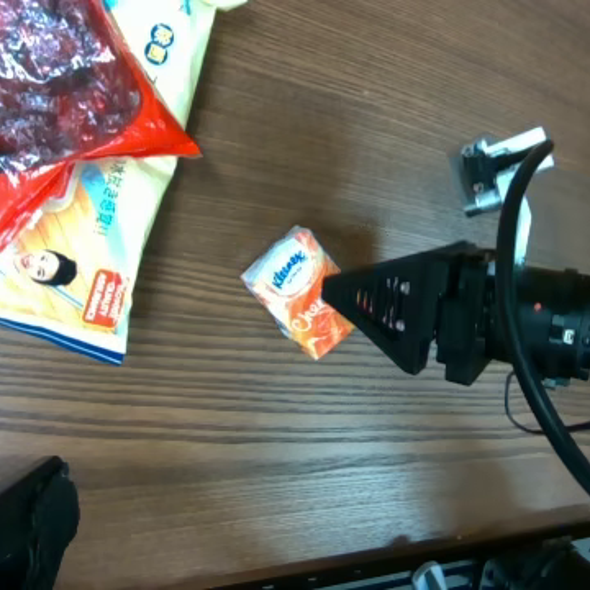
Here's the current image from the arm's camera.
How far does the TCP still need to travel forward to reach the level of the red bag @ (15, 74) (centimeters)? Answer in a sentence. The along-axis distance from the fingertips to the red bag @ (15, 74) works out to 16.9 cm.
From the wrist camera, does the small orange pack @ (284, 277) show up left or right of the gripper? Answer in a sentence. In this image, the small orange pack @ (284, 277) sits on the gripper's left.
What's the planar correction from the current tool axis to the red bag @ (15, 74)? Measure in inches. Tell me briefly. You'd move 5.3 in left and 2.3 in up.
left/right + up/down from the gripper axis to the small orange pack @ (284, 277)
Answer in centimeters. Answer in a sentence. It's 3.3 cm left and 6.0 cm down in the gripper's frame.
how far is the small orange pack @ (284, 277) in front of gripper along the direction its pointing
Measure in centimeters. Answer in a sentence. Depth-wise, along the approach, the small orange pack @ (284, 277) lies in front of the fingers by 22.6 cm.
